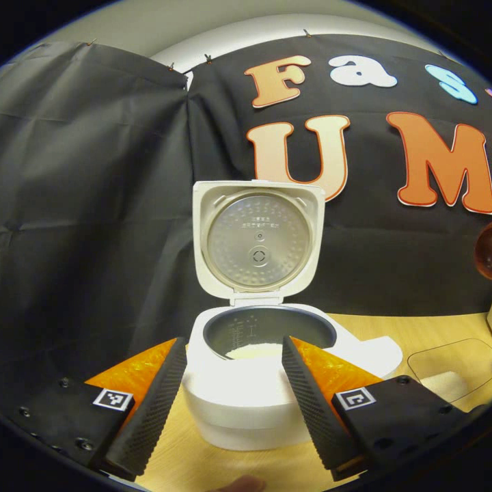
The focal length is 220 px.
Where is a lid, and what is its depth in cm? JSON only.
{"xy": [257, 217], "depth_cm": 38.2}
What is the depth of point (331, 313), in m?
0.65
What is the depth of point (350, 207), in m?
0.52
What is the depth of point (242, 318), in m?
0.41
